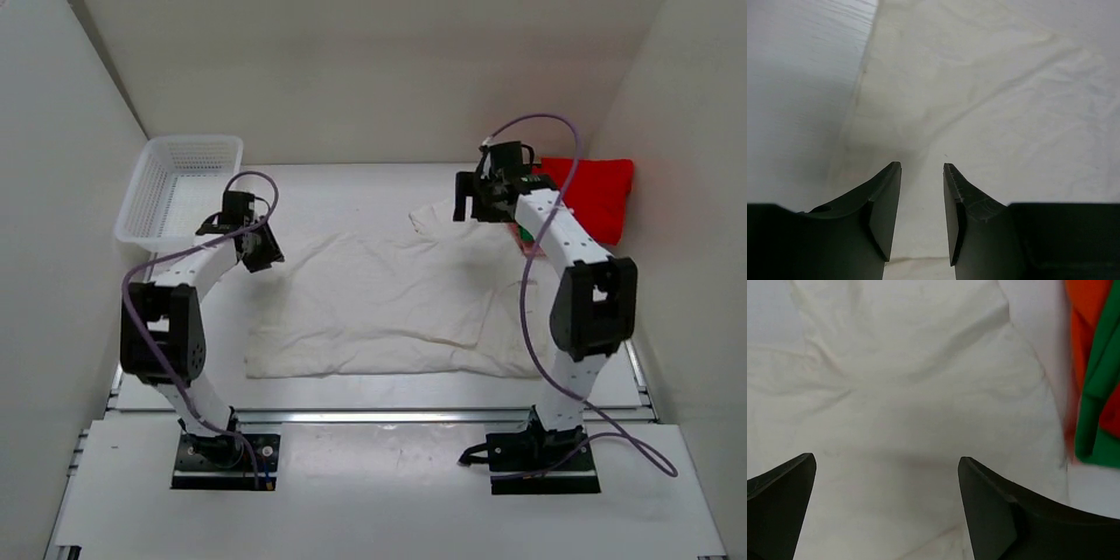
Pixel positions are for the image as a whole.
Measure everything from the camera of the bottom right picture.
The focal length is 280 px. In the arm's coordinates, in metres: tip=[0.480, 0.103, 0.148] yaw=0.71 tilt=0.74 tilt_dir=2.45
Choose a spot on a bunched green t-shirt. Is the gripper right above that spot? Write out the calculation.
Bunched green t-shirt: at (1101, 386)
Going straight down, the gripper lands at: (910, 429)
Error right in the picture ≈ 0.142 m
Error up in the picture ≈ 0.043 m
Picture right, in the arm's axes = (cos(yaw), sin(yaw)) = (cos(0.71), sin(0.71)) = (0.758, 0.652)
Picture up, in the arm's axes = (-sin(yaw), cos(yaw)) = (-0.652, 0.758)
Move = error right × picture right + error up × picture up = 0.142 × (0.758, 0.652) + 0.043 × (-0.652, 0.758) = (0.080, 0.125) m
Goal = tip + move = (0.480, 0.103) + (0.080, 0.125) = (0.560, 0.228) m
Distance to move = √(0.080² + 0.125²) = 0.148 m
Lined up (within 0.02 m)? 0.148 ≥ 0.02, so no
